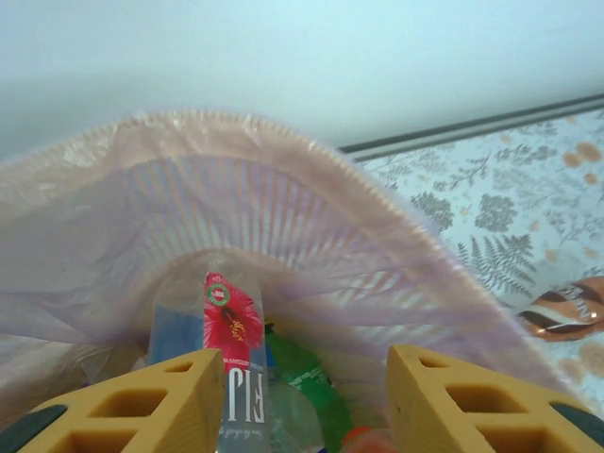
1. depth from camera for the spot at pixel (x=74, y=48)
0.317m
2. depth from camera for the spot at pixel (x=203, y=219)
0.194m
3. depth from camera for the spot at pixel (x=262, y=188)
0.166m
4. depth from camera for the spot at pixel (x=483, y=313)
0.120m
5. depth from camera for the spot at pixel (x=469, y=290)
0.121m
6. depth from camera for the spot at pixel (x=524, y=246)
0.484m
